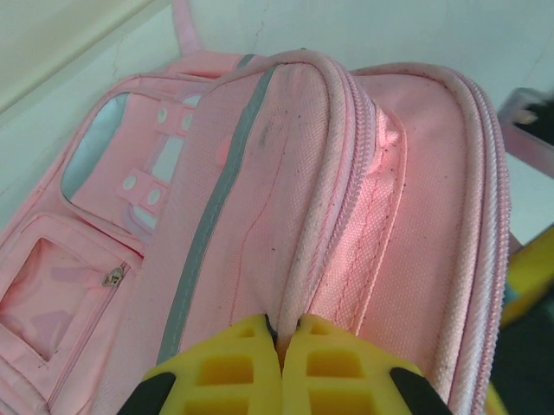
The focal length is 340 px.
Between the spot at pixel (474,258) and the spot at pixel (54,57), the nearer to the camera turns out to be the spot at pixel (474,258).
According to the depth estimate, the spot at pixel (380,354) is 6.8 cm from the camera.
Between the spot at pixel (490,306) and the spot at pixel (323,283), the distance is 4.3 cm.
